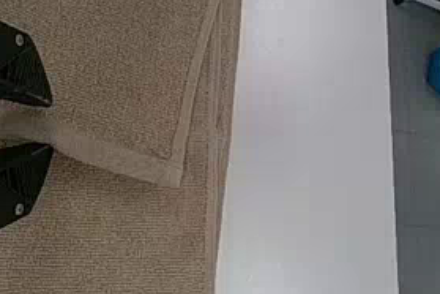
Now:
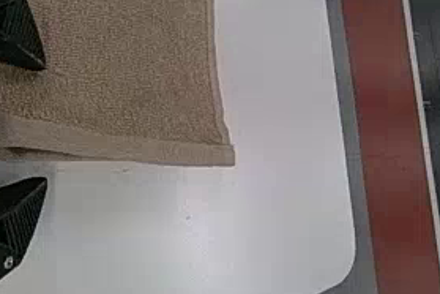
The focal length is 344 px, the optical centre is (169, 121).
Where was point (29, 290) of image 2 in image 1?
out of view
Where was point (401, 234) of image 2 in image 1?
out of view
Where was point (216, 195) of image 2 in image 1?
out of view
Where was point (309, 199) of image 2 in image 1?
out of view
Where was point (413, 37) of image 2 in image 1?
out of view
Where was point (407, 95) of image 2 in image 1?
out of view
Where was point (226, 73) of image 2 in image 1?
out of view
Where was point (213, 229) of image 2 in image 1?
out of view
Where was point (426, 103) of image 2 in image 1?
out of view
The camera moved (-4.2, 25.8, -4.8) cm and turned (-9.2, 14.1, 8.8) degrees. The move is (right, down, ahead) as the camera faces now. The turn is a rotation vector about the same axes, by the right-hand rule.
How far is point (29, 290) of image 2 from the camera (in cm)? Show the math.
In image 1: out of view, so can't triangulate
Estimated depth ~ 19.9 cm
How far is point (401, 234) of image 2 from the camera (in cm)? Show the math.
In image 1: out of view, so can't triangulate
Estimated depth ~ 208.5 cm
